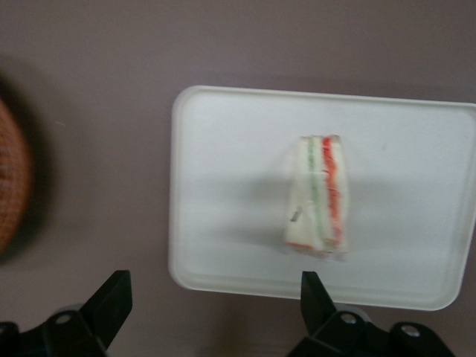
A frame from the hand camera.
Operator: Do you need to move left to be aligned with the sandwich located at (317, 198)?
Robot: nope
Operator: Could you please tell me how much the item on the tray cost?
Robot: I can't tell its price from the photo.
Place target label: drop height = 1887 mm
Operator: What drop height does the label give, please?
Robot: 1887 mm
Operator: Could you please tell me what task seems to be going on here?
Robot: Possibly picking or placing a wrapped item.
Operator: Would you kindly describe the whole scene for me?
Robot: A white rectangular tray sits on a plain greyish-brown surface, holding a wrapped item that looks like a sandwich with red and green stripes. Part of a brown, round-edged object that looks like a woven basket shows at the left edge. Two black gripper fingers reach in from the bottom of the view.
